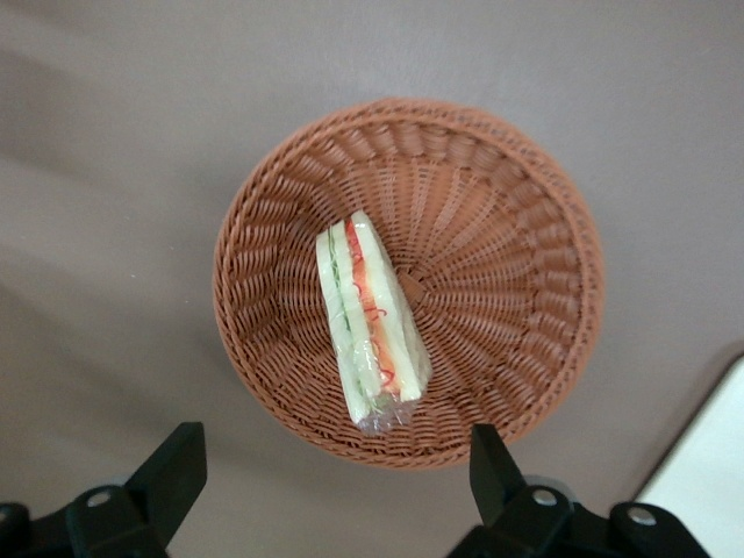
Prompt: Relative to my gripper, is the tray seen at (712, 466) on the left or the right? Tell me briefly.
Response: Easy: right.

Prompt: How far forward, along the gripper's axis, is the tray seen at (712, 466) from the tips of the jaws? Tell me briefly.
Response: Something like 22.9 cm.

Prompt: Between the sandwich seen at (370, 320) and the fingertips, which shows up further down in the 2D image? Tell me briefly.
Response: In the 2D image, the fingertips appear further down.

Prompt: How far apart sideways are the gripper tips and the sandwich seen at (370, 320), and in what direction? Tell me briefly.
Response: Looks like 1.0 cm right.

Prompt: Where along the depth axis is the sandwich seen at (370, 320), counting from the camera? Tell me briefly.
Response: 30.7 cm or so.

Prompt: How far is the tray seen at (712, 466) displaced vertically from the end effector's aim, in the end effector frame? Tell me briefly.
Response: Around 15.7 cm down, I think.

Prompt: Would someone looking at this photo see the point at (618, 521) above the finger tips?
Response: No.

